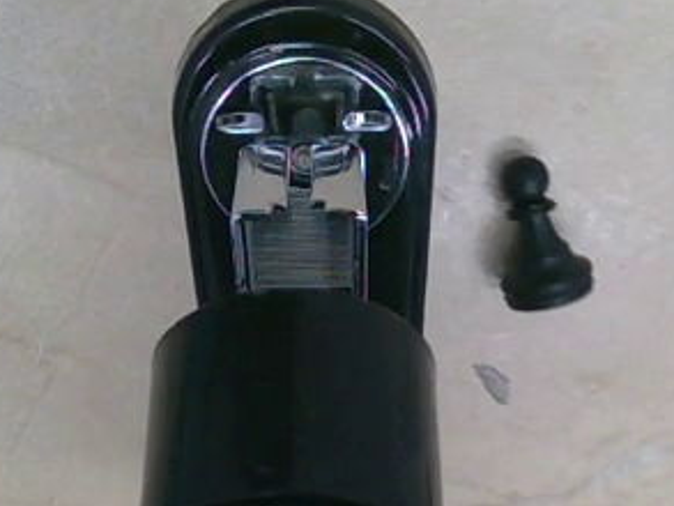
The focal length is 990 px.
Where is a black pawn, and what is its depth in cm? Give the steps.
Location: (544, 274)
Edges: (545, 166), (548, 306)
Span in pixels = √((548 − 545)² + (306 − 166)²) = 140 px
Physical span ≈ 3.1 cm
Distance = focal length × physical span / span in pixels = 990 × 3.1 / 140 = 21.9 cm
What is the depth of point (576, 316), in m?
0.244
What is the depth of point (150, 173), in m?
0.209
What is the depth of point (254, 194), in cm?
13.0
